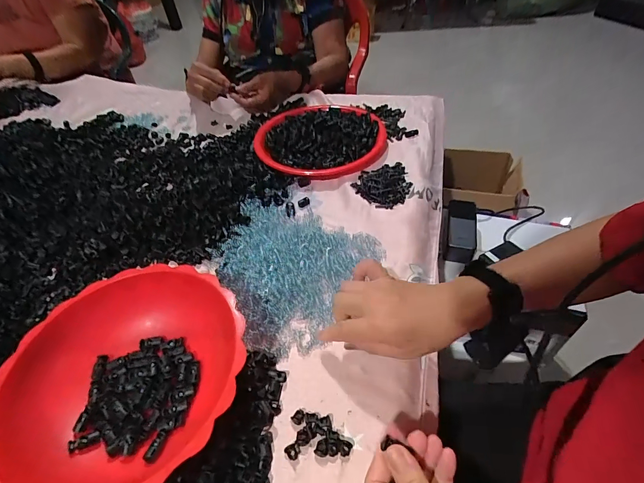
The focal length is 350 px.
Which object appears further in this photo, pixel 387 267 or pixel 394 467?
pixel 387 267

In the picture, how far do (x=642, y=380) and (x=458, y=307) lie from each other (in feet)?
0.493

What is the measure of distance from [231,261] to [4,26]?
1.299 metres

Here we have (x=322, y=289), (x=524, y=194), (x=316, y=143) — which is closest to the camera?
(x=322, y=289)

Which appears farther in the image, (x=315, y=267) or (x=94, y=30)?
(x=94, y=30)

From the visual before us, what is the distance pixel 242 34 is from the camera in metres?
0.993

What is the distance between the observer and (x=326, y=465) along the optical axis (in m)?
0.334

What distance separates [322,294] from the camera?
465 millimetres

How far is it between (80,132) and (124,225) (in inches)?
17.34

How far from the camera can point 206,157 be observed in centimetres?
70.6

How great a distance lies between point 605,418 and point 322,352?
27.5cm

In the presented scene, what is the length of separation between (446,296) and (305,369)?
0.179 m

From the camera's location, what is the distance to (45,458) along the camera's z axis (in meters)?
0.331

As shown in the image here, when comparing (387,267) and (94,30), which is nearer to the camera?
(387,267)

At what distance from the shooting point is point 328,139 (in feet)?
2.221

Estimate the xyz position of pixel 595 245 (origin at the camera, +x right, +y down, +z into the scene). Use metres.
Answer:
(0.283, 0.004, 0.360)

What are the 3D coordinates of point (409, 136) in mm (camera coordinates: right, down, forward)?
(182, -219, 721)

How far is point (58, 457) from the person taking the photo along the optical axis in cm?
33.8

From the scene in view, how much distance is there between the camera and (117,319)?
1.382 ft

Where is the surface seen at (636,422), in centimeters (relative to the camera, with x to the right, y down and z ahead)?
(25.4, 14.7, 28.1)

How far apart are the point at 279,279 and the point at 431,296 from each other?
20.4 cm

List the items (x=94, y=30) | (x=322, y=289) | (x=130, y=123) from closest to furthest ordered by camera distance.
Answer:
(x=322, y=289), (x=130, y=123), (x=94, y=30)

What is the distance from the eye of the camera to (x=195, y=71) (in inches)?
30.55
